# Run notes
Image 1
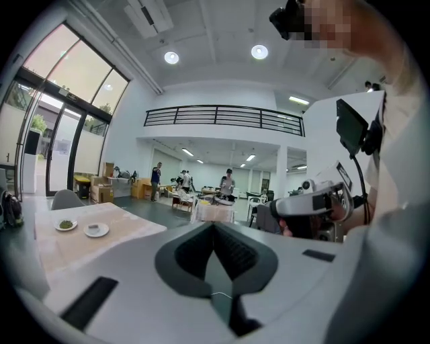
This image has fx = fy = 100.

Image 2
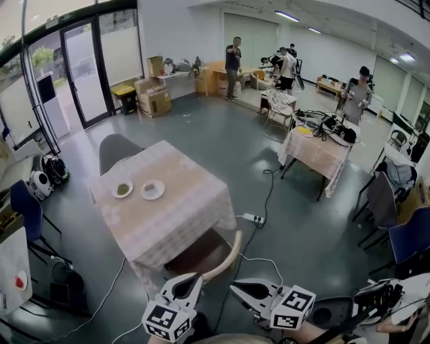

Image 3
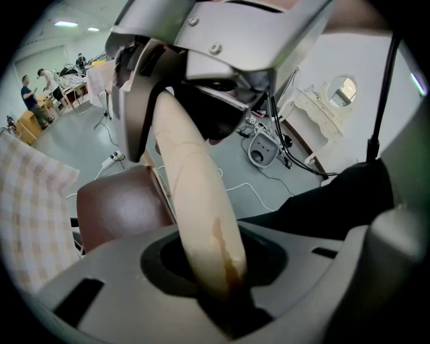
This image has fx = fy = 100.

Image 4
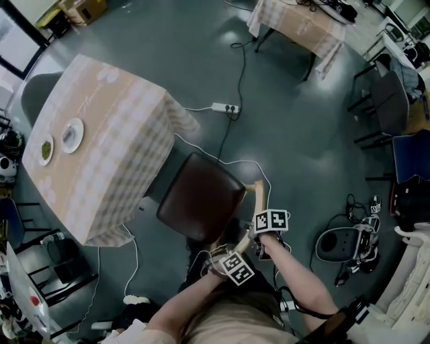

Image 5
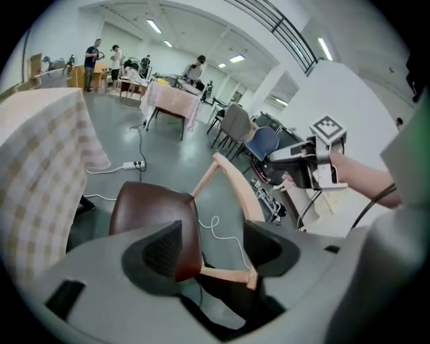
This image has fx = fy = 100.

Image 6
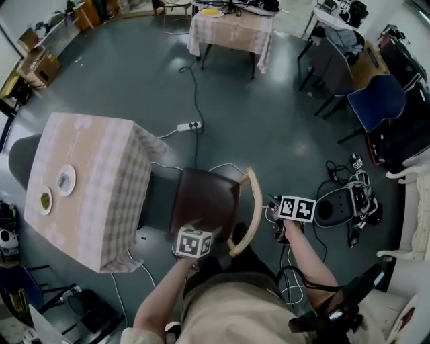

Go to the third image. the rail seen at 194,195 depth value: 0.06 m
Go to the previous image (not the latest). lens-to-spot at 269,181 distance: 1.78 m
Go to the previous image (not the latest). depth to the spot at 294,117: 1.98 m
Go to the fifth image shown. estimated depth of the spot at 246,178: 1.58 m
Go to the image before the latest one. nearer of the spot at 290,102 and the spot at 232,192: the spot at 232,192
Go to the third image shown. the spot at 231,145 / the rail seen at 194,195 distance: 1.03 m
